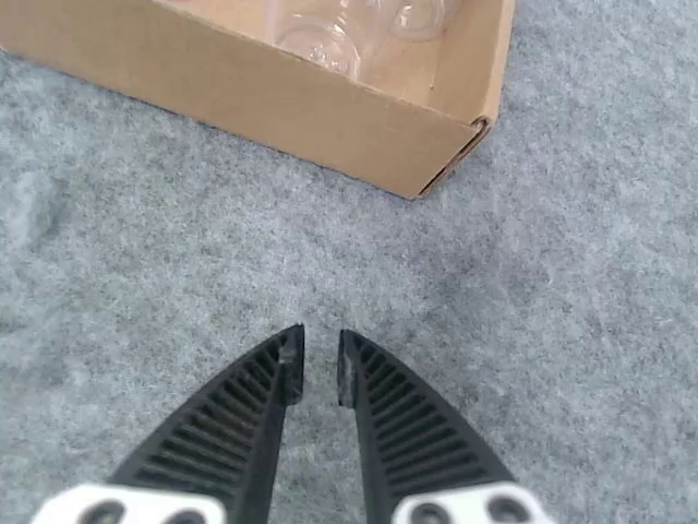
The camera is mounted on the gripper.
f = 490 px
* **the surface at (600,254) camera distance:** 0.205 m.
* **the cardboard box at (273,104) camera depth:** 0.156 m.
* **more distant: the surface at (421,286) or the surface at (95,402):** The surface at (421,286).
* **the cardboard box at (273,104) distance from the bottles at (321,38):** 0.054 m.
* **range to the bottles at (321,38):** 0.192 m.
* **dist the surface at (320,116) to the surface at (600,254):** 0.131 m.
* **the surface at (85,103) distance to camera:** 0.170 m.
